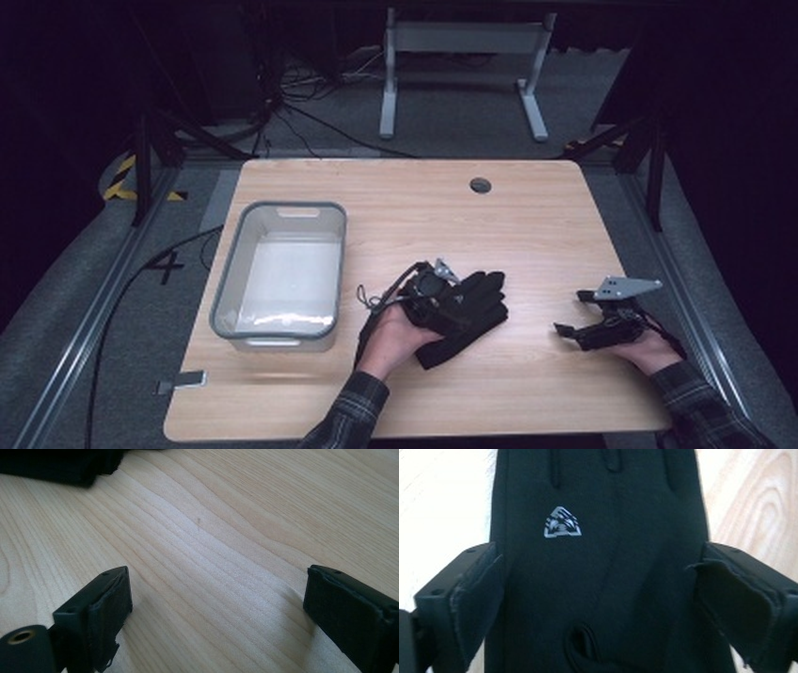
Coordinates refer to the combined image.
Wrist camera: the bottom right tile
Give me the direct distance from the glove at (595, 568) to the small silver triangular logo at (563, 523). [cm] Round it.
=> 3 cm
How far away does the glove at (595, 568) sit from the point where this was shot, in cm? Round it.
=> 12 cm
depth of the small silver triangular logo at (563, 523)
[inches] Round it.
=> 5 in
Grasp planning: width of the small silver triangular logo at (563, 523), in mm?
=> 15 mm
